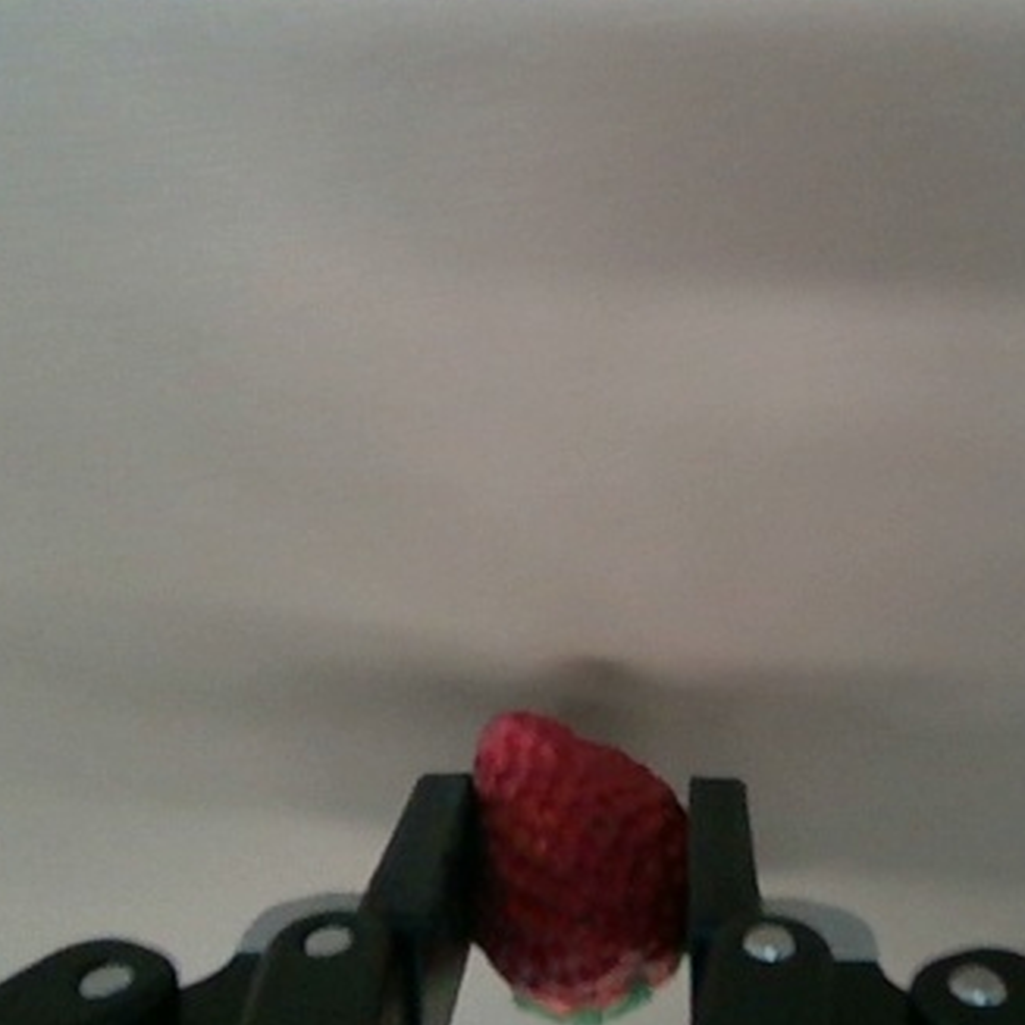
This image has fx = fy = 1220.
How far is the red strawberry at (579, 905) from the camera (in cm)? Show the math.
True size ≈ 3.2 cm
Edge pixels: (579, 735), (579, 1017)
Size in pixels = 1017 - 735 = 282 px
Depth = focal length × true size / size in pixels = 1220 × 3.2 / 282 = 13.8 cm
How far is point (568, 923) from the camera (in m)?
0.141
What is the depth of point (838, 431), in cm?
15.5
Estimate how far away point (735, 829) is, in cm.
14.3
